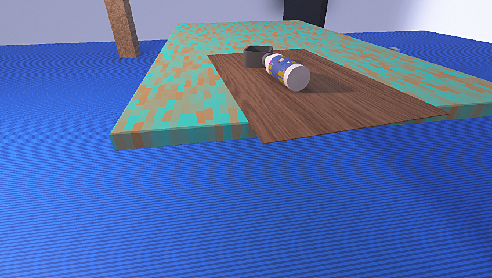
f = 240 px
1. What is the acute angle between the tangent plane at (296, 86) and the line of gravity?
0°.
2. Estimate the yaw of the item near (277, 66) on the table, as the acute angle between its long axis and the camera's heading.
18°.
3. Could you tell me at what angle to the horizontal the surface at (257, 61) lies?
90°.
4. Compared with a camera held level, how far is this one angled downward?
32°.
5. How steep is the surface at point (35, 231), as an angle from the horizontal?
0°.
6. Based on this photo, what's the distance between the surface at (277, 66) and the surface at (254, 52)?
4.9 in.
